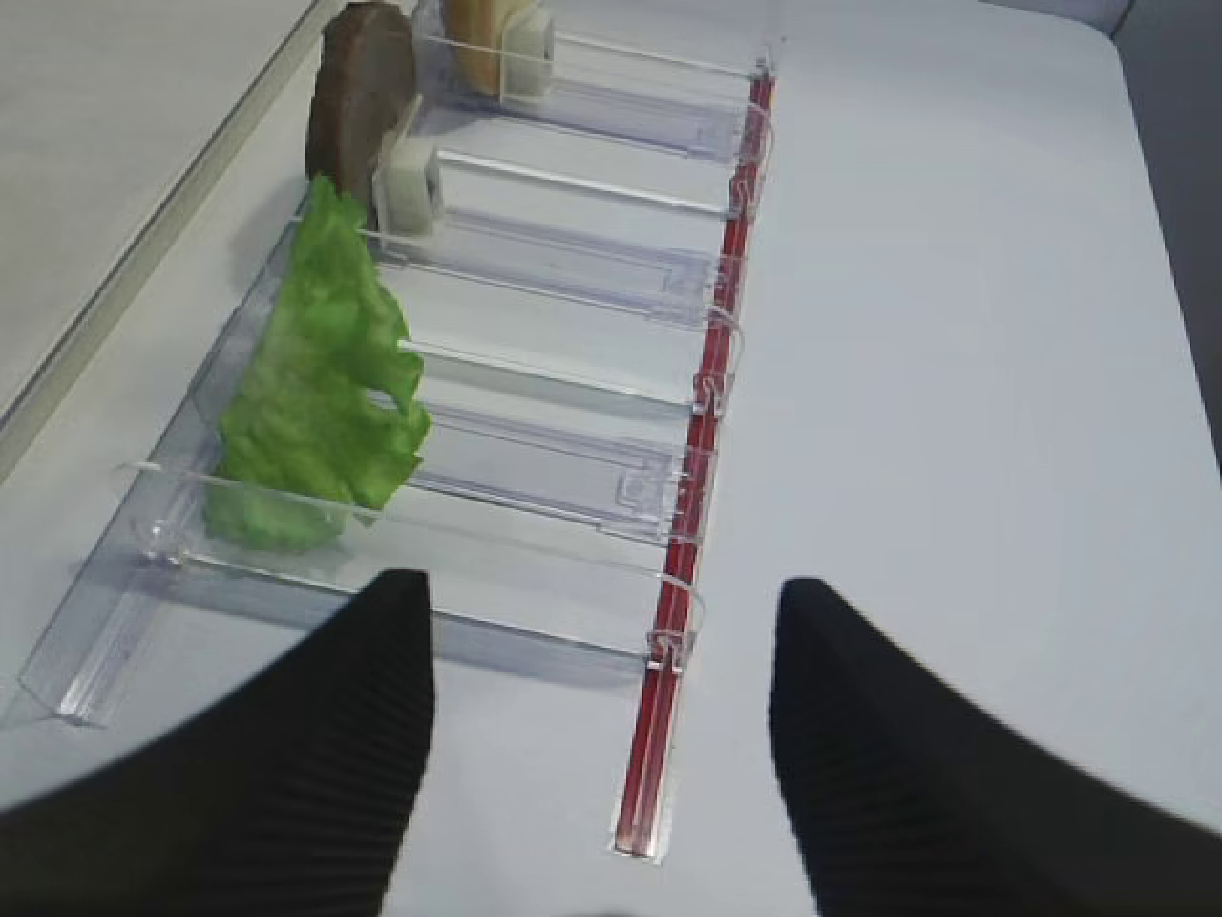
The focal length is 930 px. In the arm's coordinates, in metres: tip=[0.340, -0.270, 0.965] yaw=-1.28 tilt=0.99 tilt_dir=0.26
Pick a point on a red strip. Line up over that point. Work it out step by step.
Red strip: at (659, 692)
Spot straight below the gripper: (585, 869)
Error right in the picture ≈ 0.022 m
Error up in the picture ≈ 0.051 m
Picture right, in the arm's axes = (cos(yaw), sin(yaw)) = (cos(-1.28), sin(-1.28)) = (0.287, -0.958)
Picture up, in the arm's axes = (-sin(yaw), cos(yaw)) = (0.958, 0.287)
Move = error right * picture right + error up * picture up = 0.022 * (0.287, -0.958) + 0.051 * (0.958, 0.287) = (0.055, -0.006) m
Goal = tip + move = (0.340, -0.270) + (0.055, -0.006) = (0.395, -0.276) m
Distance to move = sqrt(0.055^2 + (-0.006)^2) = 0.055 m
Already lined up (within 0.02 m)? 0.055 >= 0.02, so no
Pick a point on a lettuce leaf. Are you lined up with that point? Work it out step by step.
Lettuce leaf: at (325, 419)
Spot straight below the gripper: (585, 869)
Error right in the picture ≈ -0.082 m
Error up in the picture ≈ 0.114 m
Picture right, in the arm's axes = (cos(yaw), sin(yaw)) = (cos(-1.28), sin(-1.28)) = (0.287, -0.958)
Picture up, in the arm's axes = (-sin(yaw), cos(yaw)) = (0.958, 0.287)
Move = error right * picture right + error up * picture up = -0.082 * (0.287, -0.958) + 0.114 * (0.958, 0.287) = (0.086, 0.111) m
Goal = tip + move = (0.340, -0.270) + (0.086, 0.111) = (0.426, -0.159) m
Distance to move = sqrt(0.086^2 + 0.111^2) = 0.140 m
Lined up (within 0.02 m)? 0.140 >= 0.02, so no
